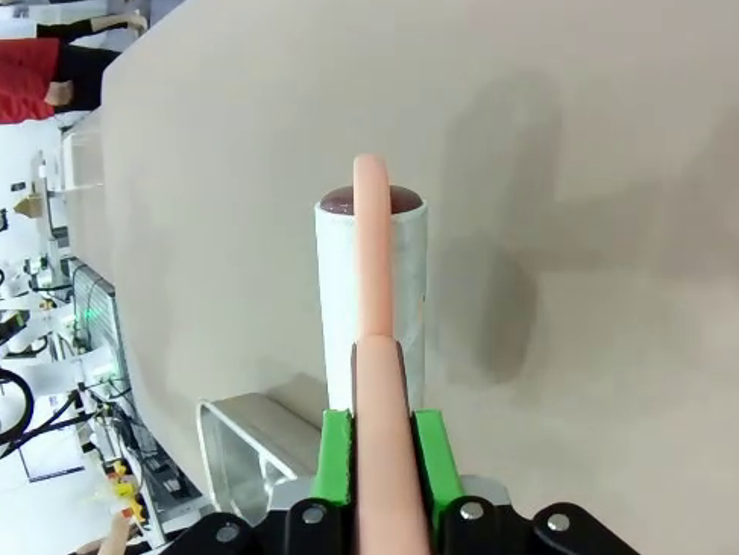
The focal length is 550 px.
<question>Camera distance of the point at (x=358, y=72)? I need it in meters.</question>
<answer>0.299 metres</answer>
<question>How far does the camera sit from the point at (x=3, y=181)? I need it in meters.</question>
<answer>3.879 metres</answer>
<question>Now find how far the lint roller near (x=371, y=297) is from the point at (x=542, y=387). I need it in meters.</question>
<answer>0.115 metres</answer>
<question>Next: depth of the point at (x=319, y=335) minus depth of the point at (x=542, y=387). I need it in meters.</question>
<answer>0.136 metres</answer>
<question>How far is the point at (x=358, y=72) from the point at (x=507, y=481)? I need it in meters.</question>
<answer>0.237 metres</answer>
